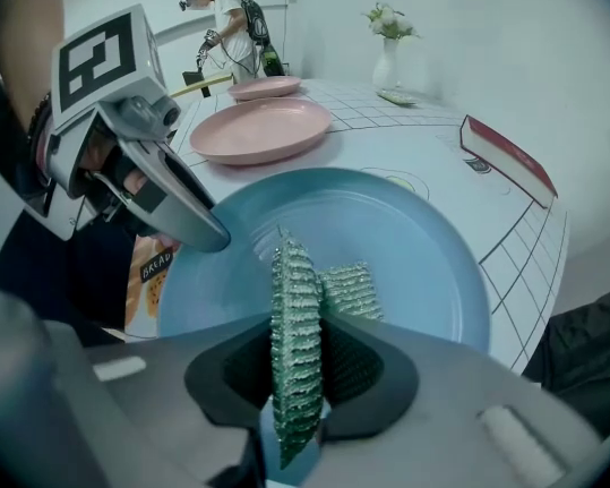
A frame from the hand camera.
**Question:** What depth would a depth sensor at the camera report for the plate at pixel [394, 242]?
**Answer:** 5.9 inches

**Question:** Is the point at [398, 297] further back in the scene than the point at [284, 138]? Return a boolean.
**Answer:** False

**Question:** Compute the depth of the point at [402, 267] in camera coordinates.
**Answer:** 5.5 inches

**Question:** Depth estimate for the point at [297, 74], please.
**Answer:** 60.7 inches

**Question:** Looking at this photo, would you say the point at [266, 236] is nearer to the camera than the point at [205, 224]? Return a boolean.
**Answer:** False

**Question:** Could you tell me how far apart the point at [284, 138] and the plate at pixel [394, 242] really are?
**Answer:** 9.1 inches

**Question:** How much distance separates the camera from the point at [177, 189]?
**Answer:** 3.5 inches

